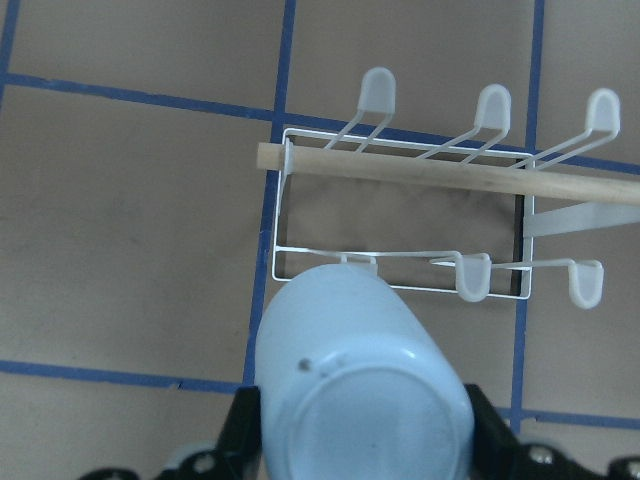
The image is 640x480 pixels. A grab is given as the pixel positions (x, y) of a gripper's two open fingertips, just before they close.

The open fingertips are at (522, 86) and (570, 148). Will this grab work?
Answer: No

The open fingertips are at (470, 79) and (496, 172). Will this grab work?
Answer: Yes

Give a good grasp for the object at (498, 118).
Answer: [[448, 99], [498, 162]]

